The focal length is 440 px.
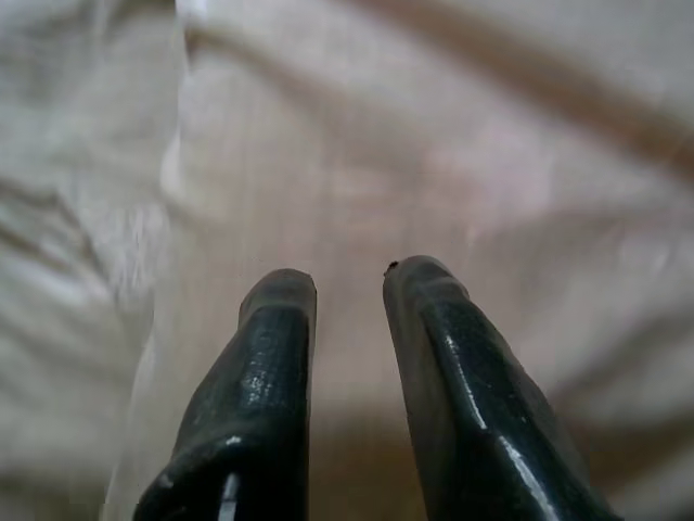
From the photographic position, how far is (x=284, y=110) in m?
0.183

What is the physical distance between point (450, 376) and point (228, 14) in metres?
0.216

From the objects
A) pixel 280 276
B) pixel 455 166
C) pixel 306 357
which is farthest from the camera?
pixel 455 166

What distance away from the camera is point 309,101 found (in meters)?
0.182

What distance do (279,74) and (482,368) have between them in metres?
0.169

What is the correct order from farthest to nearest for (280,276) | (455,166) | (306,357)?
1. (455,166)
2. (280,276)
3. (306,357)

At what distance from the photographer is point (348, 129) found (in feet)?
0.576

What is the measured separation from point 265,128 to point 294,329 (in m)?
0.134

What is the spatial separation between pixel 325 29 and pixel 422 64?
0.163 ft

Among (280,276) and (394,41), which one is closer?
(280,276)

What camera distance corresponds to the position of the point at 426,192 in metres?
0.171

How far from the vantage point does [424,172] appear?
171 millimetres

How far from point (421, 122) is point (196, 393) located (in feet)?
0.481

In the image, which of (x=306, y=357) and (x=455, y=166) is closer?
(x=306, y=357)

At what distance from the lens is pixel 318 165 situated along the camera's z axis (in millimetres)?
178

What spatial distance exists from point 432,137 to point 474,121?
0.82 inches

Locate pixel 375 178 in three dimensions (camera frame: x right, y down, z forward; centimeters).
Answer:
(1.3, -3.1, 17.4)

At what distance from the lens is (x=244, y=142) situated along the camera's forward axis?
0.184 metres

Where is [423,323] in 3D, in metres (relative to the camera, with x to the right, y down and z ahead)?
(0.013, 0.011, 0.071)

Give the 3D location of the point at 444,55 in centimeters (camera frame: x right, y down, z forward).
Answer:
(4.5, -8.9, 19.1)

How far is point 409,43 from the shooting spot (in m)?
0.194

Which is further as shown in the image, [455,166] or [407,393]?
[455,166]

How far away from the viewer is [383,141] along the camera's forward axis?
17.4cm
